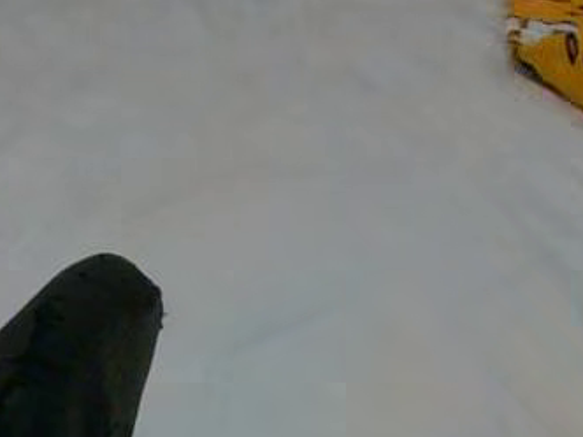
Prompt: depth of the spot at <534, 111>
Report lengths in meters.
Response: About 0.504 meters

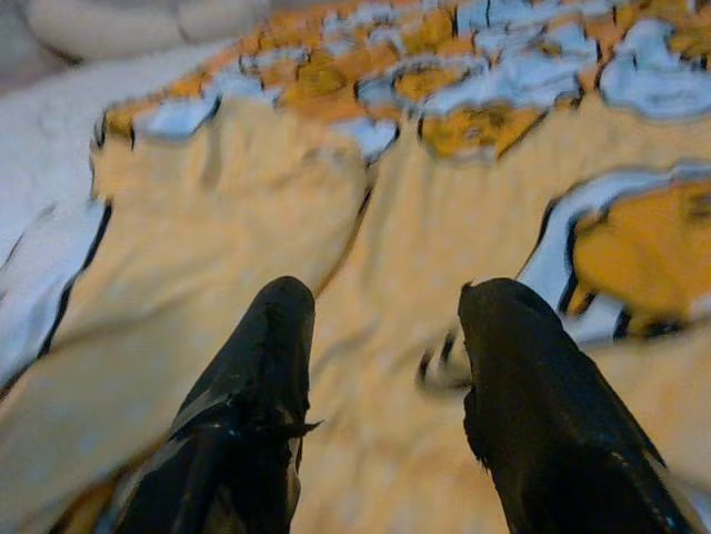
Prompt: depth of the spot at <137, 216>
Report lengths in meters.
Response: About 0.374 meters

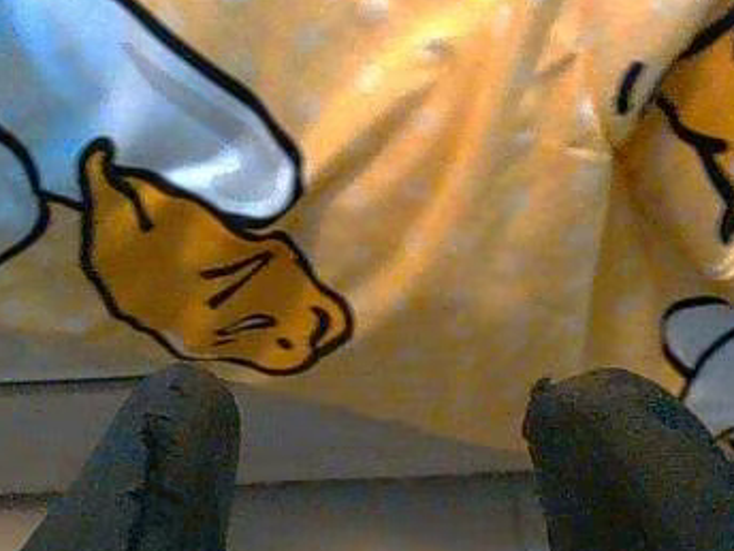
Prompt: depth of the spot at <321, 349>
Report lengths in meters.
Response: About 0.427 meters

